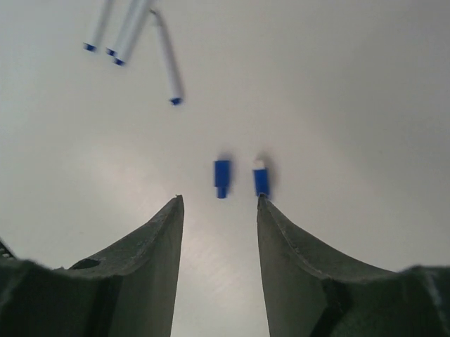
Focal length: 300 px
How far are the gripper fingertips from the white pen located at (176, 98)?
The gap is 152mm.
